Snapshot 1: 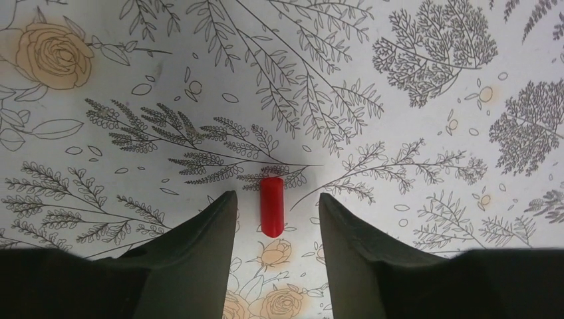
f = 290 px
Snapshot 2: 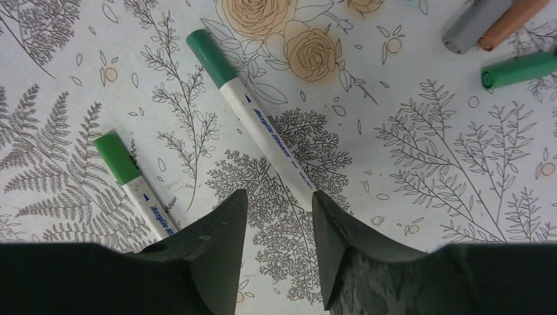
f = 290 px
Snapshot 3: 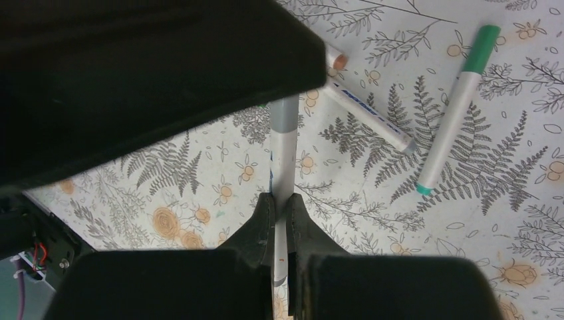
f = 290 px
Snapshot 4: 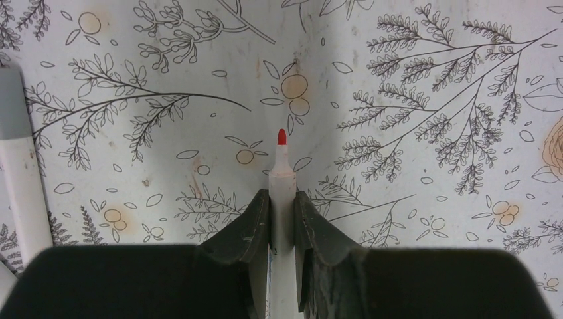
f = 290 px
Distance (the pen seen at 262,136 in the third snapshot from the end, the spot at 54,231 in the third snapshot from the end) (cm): 16
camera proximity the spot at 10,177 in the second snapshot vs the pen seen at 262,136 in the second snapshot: pen seen at 262,136 in the second snapshot
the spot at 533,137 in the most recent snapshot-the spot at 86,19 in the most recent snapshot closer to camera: spot at 86,19 in the most recent snapshot
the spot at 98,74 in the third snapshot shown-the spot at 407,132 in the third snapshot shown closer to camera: spot at 98,74 in the third snapshot shown
